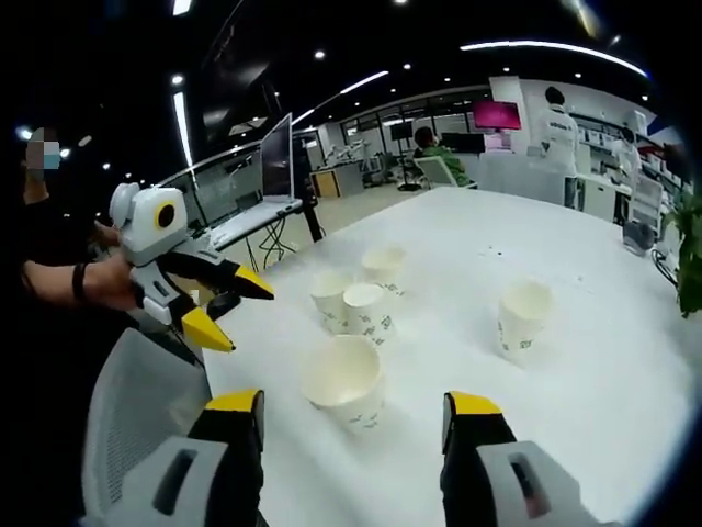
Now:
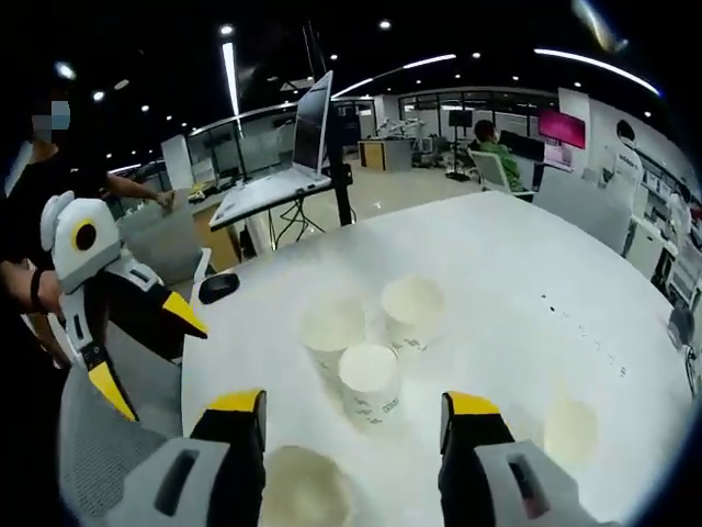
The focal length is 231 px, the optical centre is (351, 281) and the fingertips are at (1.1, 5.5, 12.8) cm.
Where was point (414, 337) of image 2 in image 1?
[392, 283]
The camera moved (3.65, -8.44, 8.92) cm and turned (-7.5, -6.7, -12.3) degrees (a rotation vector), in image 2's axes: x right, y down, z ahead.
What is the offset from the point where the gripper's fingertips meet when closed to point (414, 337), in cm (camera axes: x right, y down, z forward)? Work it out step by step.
Same point in image 1: (392, 283)
Lens distortion: small
Corrected for the turn = (392, 283) rotated by (7.5, 6.7, 12.3) degrees = (423, 264)
Parallax in y = 264 - 337 = -73 px
Pixels from centre = 264 - 281 = -17 px
Depth = (focal length · move down - pixels from centre · move ahead) / parallax = (231 · (-8.44) - (-17) · 8.92) / (-73) = (-1949.64 - (-151.64)) / (-73) = -1798 / (-73) = 24.6 cm
Right of the camera ≈ 7.0 cm
Down from the camera ≈ 6.3 cm
Offset = (right, down, depth) - fingertips = (7.0, 6.3, 24.6) - (1.1, 5.5, 12.8) = (5.9, 0.8, 11.8) cm
If I closed now, would that point be between the fingertips? no
